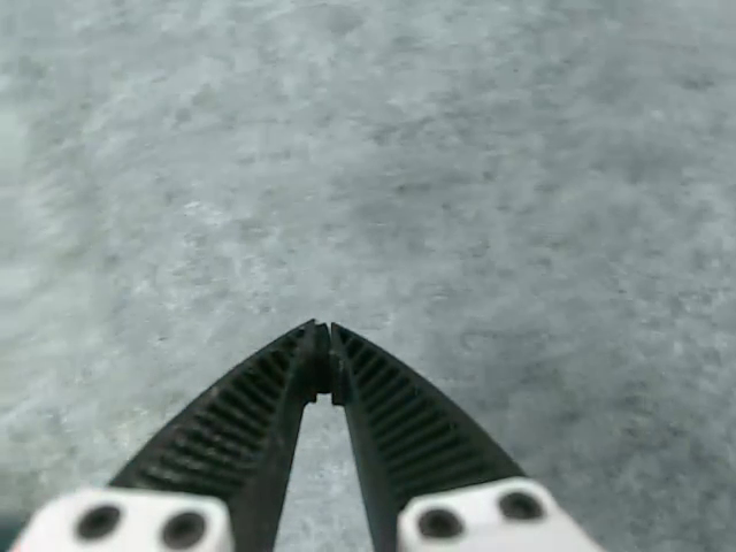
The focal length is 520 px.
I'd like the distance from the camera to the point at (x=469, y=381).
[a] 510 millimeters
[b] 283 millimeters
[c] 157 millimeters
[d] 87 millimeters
[c] 157 millimeters
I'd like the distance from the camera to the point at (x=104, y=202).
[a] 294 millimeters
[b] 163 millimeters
[b] 163 millimeters
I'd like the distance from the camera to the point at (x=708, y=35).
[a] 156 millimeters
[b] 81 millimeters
[a] 156 millimeters
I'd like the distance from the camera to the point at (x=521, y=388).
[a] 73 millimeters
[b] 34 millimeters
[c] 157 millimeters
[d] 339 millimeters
[c] 157 millimeters
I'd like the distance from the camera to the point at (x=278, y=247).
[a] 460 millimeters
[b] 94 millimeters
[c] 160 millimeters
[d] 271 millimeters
[c] 160 millimeters
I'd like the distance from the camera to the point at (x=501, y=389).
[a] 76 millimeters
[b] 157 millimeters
[b] 157 millimeters
